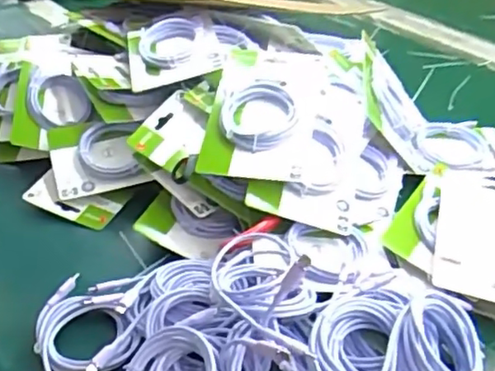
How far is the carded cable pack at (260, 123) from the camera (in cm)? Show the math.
Endpoints: (277, 51), (245, 179)
Real size ≈ 13.0 cm
Size in pixels = √((277 - 245)² + (179 - 51)²) = 132 px
Focal length ≈ 620 px
Distance = focal length × real size / size in pixels = 620 × 13.0 / 132 = 61.1 cm
